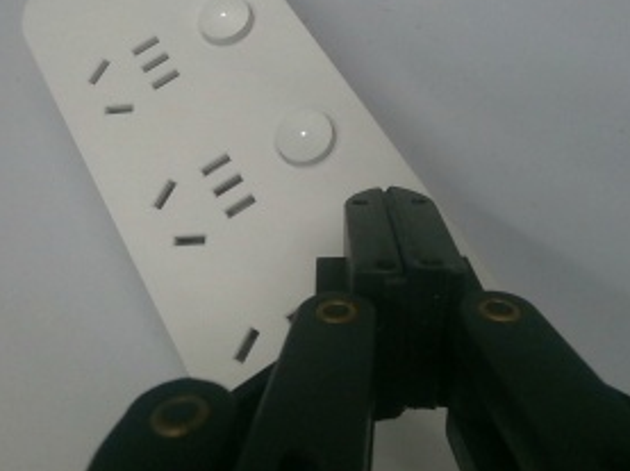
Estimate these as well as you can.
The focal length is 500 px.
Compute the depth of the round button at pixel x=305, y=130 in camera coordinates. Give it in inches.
Roughly 4.7 in from the viewpoint.
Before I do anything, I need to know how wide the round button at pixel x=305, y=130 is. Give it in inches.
I'd say 0.5 in.
